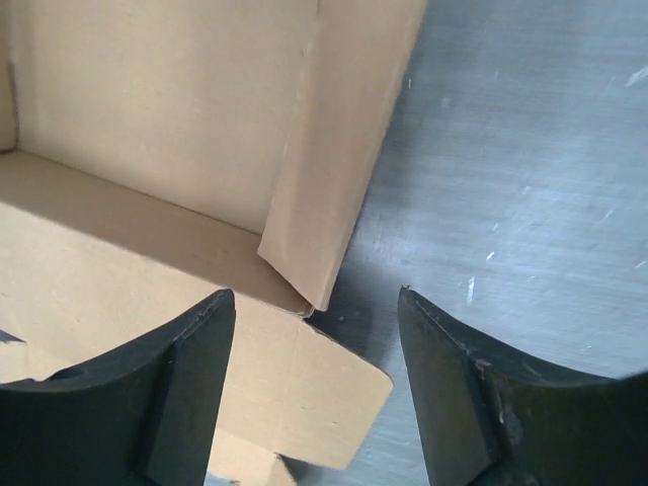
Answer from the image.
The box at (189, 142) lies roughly 6.1 inches from the fingertips.
